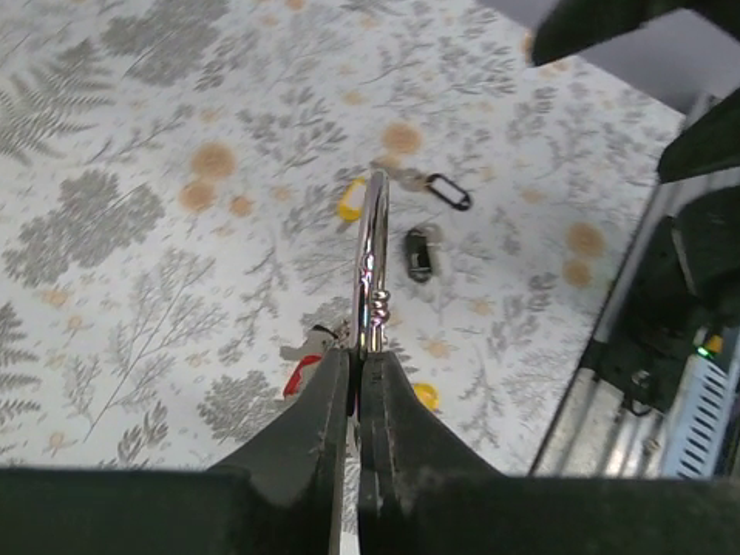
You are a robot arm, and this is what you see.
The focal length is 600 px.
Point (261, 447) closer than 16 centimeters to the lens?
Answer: yes
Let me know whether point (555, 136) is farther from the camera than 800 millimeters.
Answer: no
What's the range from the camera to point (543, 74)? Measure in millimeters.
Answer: 674 millimeters
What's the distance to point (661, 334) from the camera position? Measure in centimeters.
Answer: 52.7 centimeters
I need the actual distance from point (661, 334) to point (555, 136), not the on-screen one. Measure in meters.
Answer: 0.232 meters
